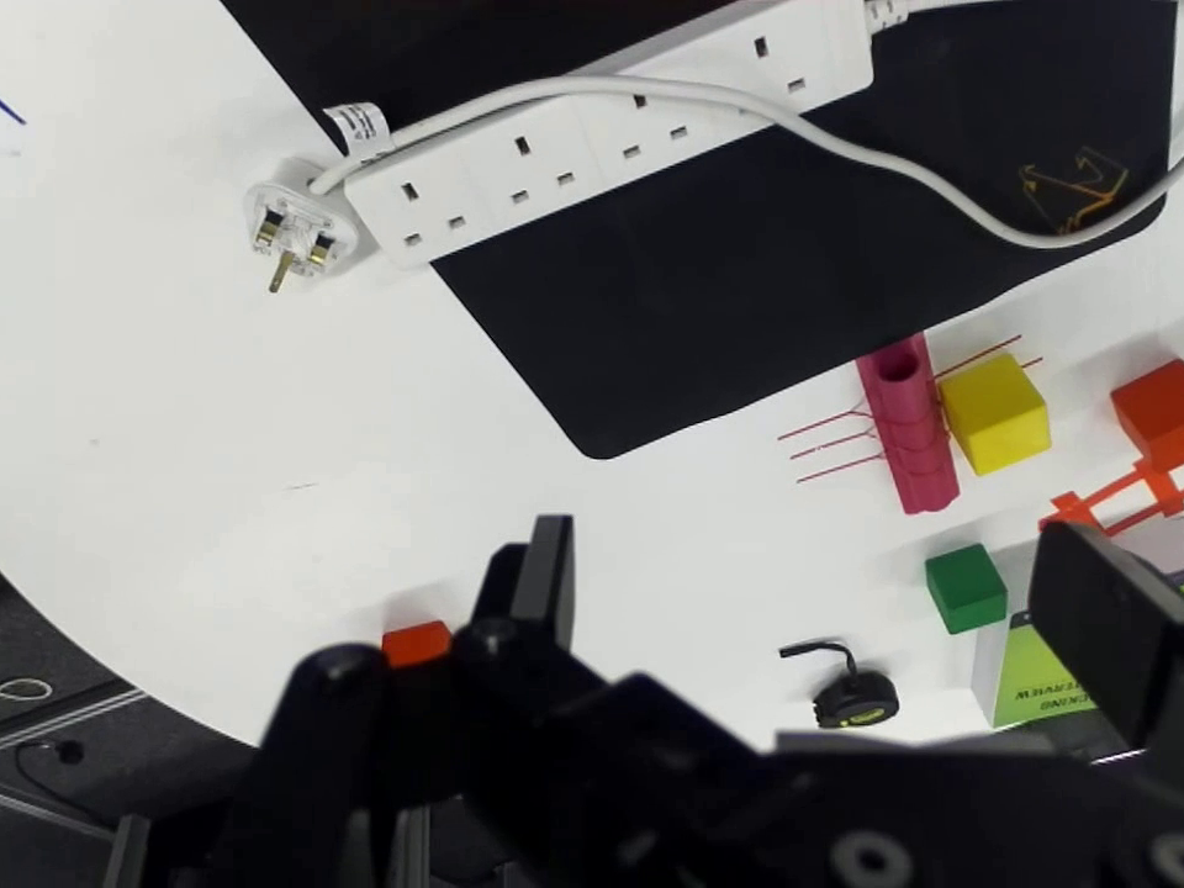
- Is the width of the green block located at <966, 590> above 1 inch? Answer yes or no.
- Yes.
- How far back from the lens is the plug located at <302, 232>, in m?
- Around 0.38 metres.
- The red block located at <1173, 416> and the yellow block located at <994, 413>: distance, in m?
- Around 0.14 metres.
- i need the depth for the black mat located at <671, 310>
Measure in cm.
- Around 48 centimetres.
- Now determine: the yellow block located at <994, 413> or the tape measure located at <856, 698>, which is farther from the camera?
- The tape measure.
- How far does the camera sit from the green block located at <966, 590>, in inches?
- Around 28 inches.
